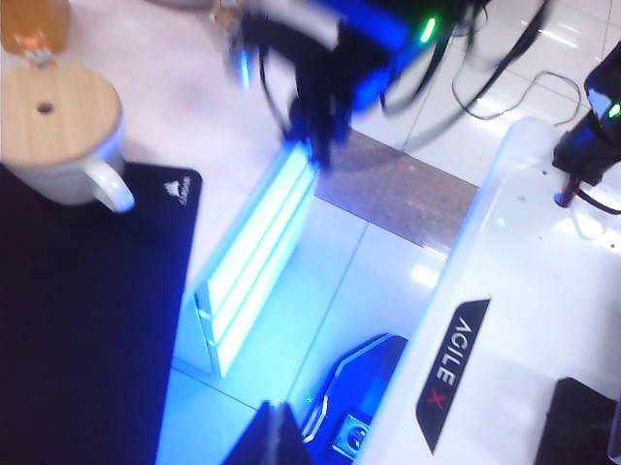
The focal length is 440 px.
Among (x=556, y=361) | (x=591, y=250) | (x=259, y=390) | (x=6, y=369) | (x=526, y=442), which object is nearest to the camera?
(x=6, y=369)

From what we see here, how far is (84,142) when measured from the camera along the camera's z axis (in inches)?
13.04

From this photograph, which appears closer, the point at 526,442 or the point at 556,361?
the point at 526,442

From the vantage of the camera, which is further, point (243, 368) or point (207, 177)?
point (243, 368)

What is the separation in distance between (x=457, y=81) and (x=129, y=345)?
5.060 feet

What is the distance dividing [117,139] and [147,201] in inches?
2.71

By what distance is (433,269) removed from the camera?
124.6cm

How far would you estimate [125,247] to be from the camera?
384 mm

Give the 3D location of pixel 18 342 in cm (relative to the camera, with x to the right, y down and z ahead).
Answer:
(-22.9, 8.3, 33.7)

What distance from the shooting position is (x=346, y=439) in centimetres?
90.5

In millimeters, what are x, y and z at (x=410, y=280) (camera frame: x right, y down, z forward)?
(255, 130, 1221)

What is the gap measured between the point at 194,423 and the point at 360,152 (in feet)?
2.924

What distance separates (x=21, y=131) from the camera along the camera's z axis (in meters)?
0.327

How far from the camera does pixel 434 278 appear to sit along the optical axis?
1235mm

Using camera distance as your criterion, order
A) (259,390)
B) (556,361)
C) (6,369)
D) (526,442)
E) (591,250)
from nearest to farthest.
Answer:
(6,369)
(526,442)
(556,361)
(591,250)
(259,390)

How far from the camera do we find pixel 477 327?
40.9cm

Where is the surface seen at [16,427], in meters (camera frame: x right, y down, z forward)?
(-0.215, 0.138, 0.311)

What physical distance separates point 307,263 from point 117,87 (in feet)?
2.604

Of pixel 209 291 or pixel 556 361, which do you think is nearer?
pixel 556 361

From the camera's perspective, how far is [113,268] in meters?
0.374

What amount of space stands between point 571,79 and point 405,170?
86.4cm

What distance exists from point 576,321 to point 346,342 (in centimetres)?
74.5

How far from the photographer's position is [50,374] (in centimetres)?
33.0
